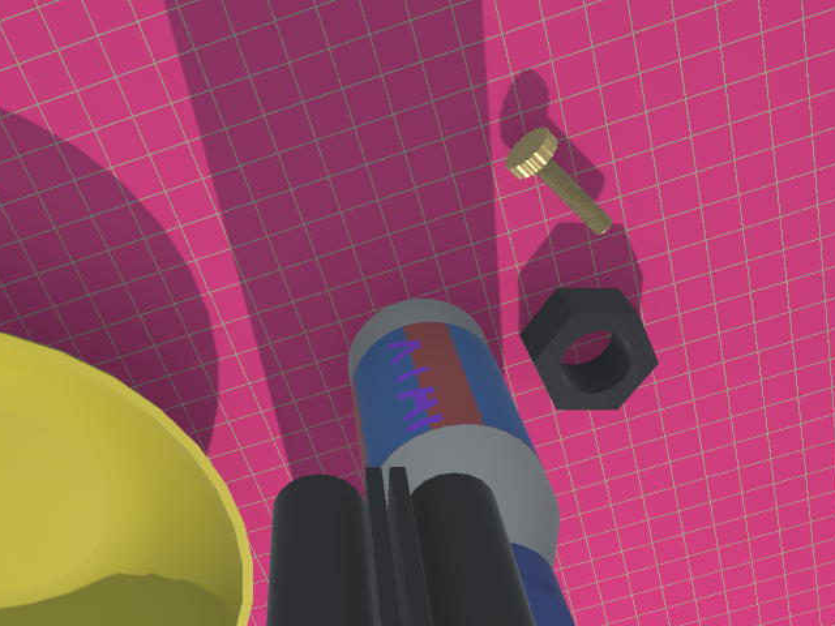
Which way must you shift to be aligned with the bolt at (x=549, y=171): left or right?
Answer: right
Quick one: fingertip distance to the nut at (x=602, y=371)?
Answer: 6.6 in
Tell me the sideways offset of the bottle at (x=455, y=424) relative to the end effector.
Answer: right by 0.9 in
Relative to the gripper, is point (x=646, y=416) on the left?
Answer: no
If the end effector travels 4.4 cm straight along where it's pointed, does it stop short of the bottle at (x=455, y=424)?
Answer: yes
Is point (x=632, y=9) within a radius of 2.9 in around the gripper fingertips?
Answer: no
